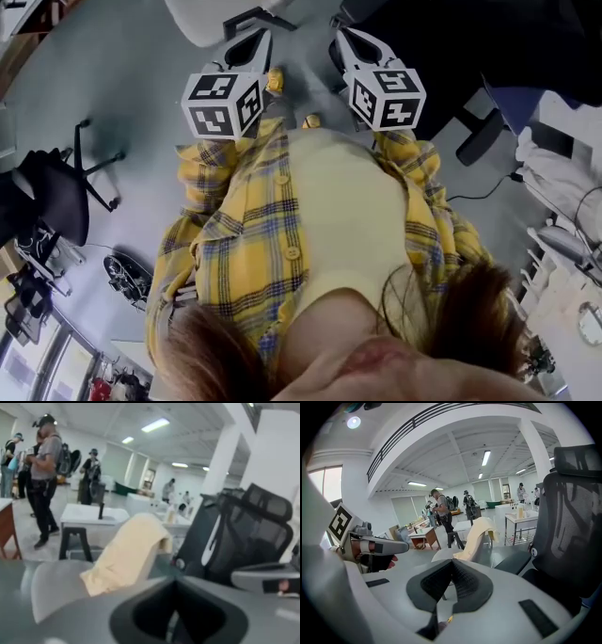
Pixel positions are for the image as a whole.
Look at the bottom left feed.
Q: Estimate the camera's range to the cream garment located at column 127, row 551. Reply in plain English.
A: The cream garment located at column 127, row 551 sits 0.50 m from the camera.
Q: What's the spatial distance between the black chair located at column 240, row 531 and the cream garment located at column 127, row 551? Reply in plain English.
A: Between the black chair located at column 240, row 531 and the cream garment located at column 127, row 551, the distance is 0.62 m.
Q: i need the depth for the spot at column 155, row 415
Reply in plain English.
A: The range from the camera to the spot at column 155, row 415 is 2.25 m.
